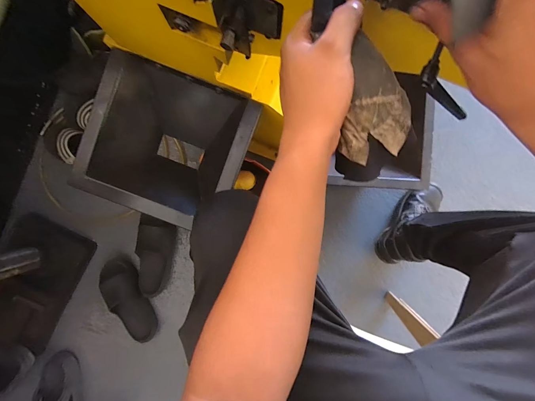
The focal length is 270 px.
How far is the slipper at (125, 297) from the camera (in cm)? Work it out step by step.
Edge pixels: (109, 259), (145, 342)
Physical span across the line of sight: about 28.0 cm
Span in pixels = sqrt((145 - 109)^2 + (342 - 259)^2) = 90 px
Distance from the camera = focal length * physical span / span in pixels = 270 * 28.0 / 90 = 84.0 cm
